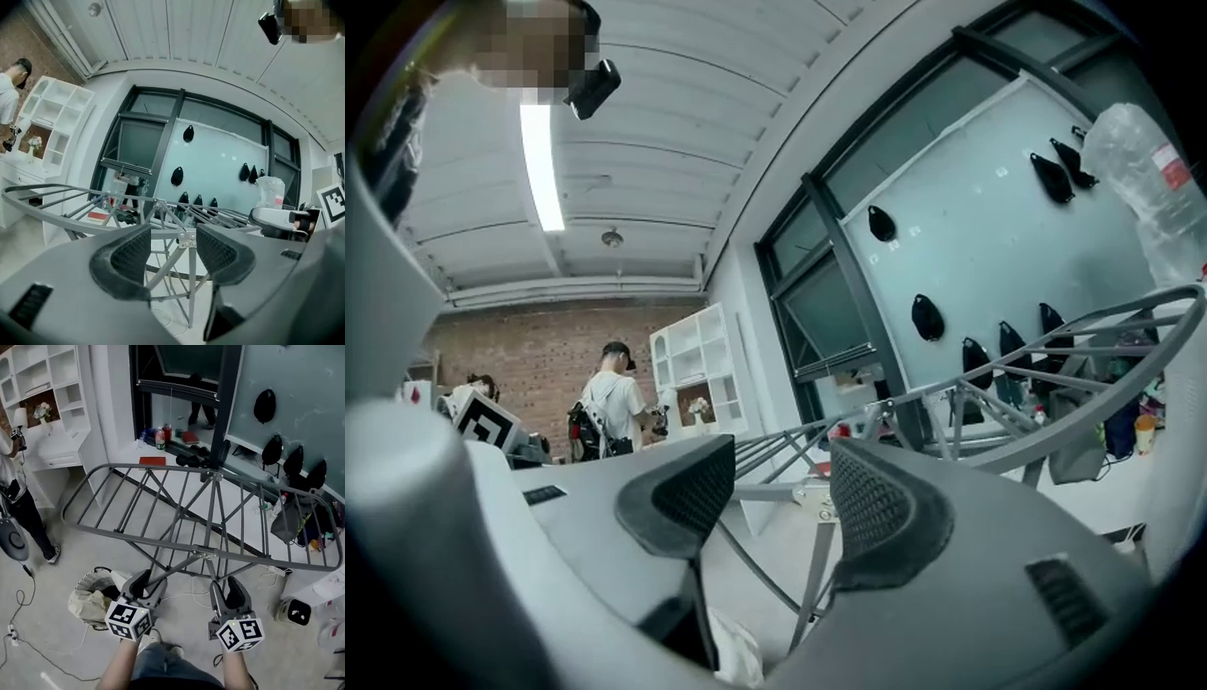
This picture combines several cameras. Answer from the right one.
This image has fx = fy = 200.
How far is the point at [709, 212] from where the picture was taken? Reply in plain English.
The point at [709, 212] lies at roughly 6.4 ft from the camera.

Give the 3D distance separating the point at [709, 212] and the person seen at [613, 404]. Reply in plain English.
From the point at [709, 212] to the person seen at [613, 404] it is 6.5 ft.

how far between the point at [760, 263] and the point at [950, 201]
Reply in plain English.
The distance of the point at [760, 263] from the point at [950, 201] is about 5.7 ft.

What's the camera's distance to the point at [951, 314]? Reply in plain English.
From where the picture was taken, the point at [951, 314] is about 2.8 ft away.

